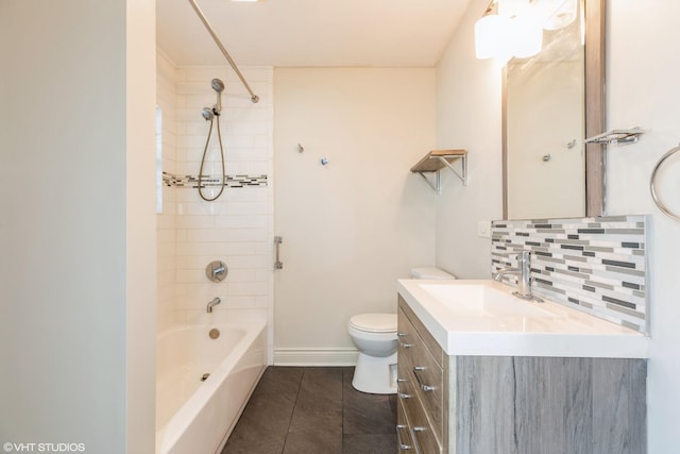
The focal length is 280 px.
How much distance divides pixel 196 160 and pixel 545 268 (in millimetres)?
2520

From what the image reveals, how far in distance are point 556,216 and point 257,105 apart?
88.7 inches

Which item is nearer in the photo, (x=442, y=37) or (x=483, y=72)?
(x=483, y=72)

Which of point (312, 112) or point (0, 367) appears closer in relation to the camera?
point (0, 367)

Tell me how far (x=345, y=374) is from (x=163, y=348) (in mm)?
1402

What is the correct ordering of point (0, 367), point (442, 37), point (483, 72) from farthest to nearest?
point (442, 37), point (483, 72), point (0, 367)

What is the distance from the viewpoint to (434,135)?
240 centimetres

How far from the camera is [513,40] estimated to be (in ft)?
4.05

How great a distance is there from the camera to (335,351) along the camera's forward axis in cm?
240

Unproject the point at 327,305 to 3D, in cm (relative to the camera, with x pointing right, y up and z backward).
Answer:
(-10, -67, -242)

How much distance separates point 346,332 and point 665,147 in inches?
85.5

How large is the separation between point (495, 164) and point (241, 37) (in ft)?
6.35

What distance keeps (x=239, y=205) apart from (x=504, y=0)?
2140 millimetres

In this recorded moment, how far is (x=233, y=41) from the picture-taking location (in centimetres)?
210

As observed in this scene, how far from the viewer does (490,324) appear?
0.74m

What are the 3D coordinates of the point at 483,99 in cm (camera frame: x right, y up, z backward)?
(80, 71, -157)

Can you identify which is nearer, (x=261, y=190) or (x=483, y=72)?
(x=483, y=72)

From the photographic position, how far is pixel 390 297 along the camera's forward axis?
241cm

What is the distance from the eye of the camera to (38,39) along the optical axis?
885mm

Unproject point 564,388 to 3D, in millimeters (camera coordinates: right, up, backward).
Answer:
(539, -387, -679)

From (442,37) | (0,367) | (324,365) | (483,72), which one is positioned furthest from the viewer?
(324,365)

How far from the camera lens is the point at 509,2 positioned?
128 cm

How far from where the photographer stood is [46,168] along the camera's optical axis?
0.89 meters
